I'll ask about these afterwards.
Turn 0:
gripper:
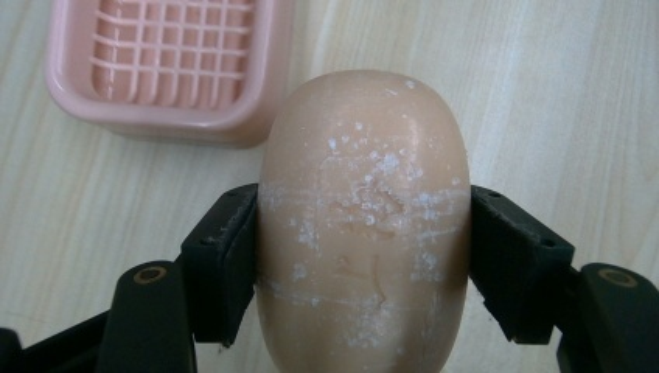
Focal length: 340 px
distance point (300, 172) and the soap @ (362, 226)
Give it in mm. 18 millimeters
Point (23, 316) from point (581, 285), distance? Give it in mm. 213 millimeters
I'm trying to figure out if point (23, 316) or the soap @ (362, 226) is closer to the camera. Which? The soap @ (362, 226)
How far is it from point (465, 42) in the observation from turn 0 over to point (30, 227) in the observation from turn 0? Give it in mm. 220 millimeters
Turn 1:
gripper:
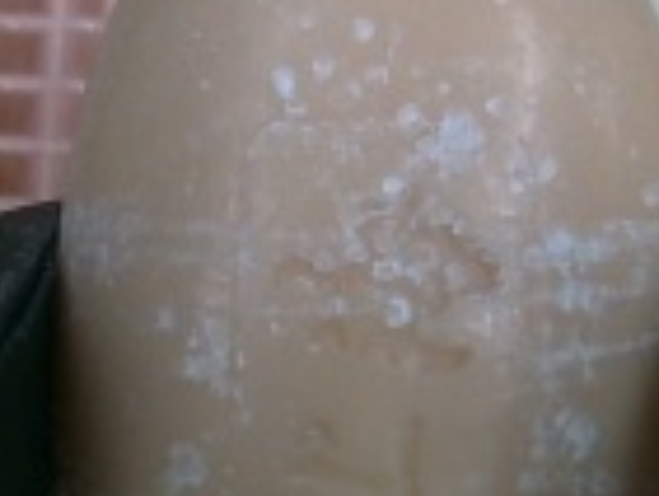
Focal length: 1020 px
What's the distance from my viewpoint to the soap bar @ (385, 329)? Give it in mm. 74 millimeters
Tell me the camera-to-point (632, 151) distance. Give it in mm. 80 millimeters
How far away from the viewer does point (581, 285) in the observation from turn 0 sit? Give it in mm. 64 millimeters
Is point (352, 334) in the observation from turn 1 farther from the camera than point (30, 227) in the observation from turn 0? No
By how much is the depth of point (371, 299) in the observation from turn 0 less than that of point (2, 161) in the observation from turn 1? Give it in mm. 88 millimeters
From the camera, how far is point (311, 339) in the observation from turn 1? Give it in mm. 74 millimeters
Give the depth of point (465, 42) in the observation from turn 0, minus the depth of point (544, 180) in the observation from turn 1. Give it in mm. 80 millimeters
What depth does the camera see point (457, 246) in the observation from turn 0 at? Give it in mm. 80 millimeters
